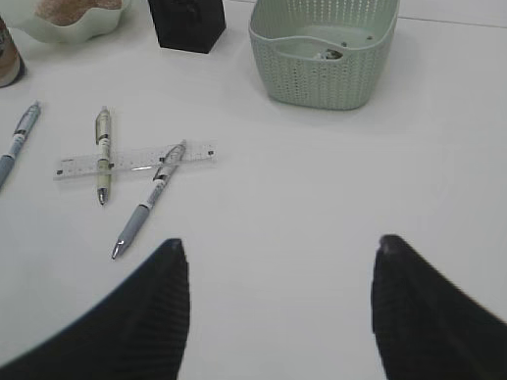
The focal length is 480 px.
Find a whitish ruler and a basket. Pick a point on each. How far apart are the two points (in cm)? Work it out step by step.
Whitish ruler: at (141, 159), depth ≈ 49.6 cm
Basket: at (323, 23), depth ≈ 67.6 cm
Gap across the image ≈ 27.5 cm
Depth gap = 67.6 - 49.6 = 18.0 cm
Straight-line distance = √(gap across the image² + depth gap²) = √(27.5² + 18.0²) = 32.9 cm
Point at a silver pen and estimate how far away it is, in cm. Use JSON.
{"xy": [7, 163], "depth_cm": 50.3}
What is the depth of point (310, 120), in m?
0.540
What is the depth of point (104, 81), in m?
0.609
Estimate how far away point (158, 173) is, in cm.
48.1
